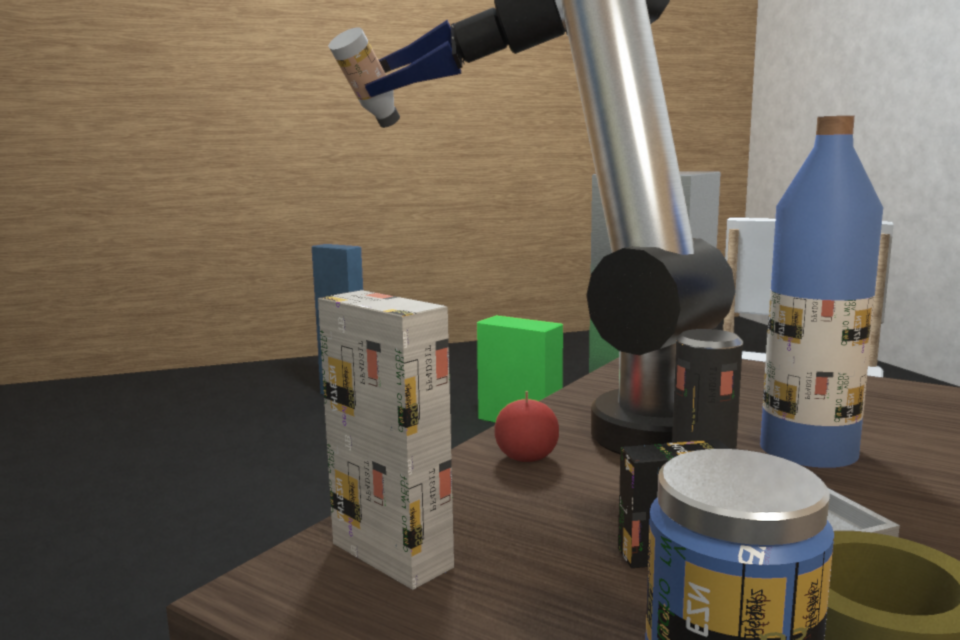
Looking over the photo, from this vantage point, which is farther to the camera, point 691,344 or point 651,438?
point 651,438

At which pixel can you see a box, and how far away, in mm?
(389, 432), 504 mm

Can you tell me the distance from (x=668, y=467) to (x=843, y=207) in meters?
0.401

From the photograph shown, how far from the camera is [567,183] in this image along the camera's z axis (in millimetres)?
4315

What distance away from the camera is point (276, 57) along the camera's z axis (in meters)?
3.721

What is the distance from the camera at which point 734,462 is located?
1.189 feet

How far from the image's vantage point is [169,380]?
12.029 ft

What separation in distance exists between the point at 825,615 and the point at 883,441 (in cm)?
49.1

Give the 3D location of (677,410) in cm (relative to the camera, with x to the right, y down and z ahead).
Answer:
(16.6, 7.6, 64.6)

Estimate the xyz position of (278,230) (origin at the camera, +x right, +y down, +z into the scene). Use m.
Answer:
(-1.018, -0.452, 3.887)

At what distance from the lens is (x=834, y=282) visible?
664mm

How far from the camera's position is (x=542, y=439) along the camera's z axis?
698 mm

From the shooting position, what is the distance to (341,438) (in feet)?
1.788

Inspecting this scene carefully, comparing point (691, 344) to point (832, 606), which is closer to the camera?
point (832, 606)

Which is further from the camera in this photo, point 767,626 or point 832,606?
point 832,606

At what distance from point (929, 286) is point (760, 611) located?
3733 mm

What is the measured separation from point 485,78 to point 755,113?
167.6 cm

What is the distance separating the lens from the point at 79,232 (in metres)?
3.613

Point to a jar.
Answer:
(738,549)
